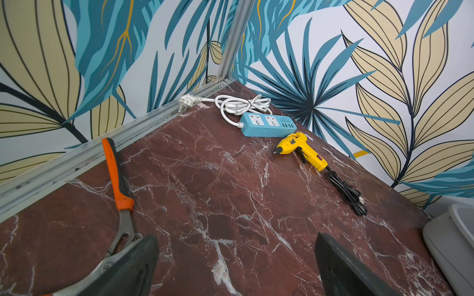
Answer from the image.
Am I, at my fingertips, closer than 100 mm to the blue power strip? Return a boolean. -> False
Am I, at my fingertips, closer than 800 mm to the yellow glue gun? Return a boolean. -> True
